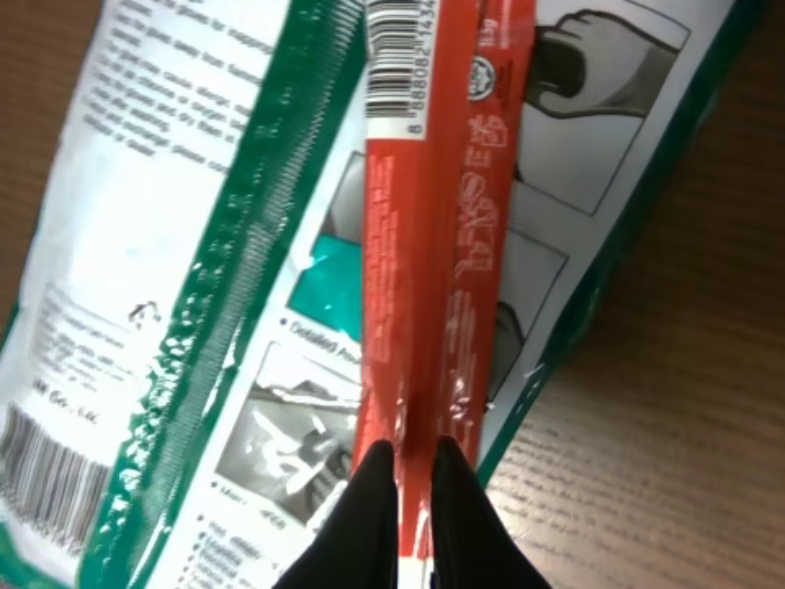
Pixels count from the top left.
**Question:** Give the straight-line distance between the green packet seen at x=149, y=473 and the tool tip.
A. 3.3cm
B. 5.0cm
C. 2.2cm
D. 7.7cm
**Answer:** D

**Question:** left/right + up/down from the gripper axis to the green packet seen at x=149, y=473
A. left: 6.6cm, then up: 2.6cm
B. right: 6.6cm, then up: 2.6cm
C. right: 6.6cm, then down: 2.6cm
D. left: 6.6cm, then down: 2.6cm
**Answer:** D

